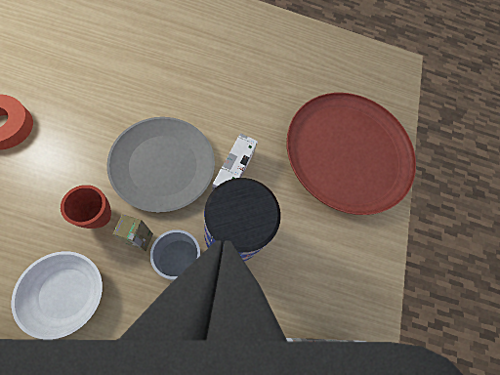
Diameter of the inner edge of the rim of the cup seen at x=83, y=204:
3.8 centimetres
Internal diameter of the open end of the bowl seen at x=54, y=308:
8.2 centimetres
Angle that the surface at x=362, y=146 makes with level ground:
0 deg
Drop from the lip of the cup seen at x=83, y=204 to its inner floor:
5.0 centimetres
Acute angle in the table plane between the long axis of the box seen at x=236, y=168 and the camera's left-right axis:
66 deg
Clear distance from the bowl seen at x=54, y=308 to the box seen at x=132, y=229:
3.7 centimetres
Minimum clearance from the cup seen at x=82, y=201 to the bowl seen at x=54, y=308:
2.8 centimetres
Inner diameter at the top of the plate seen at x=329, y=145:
19.3 centimetres
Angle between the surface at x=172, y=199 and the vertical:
67 deg
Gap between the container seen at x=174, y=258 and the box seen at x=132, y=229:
1.6 centimetres
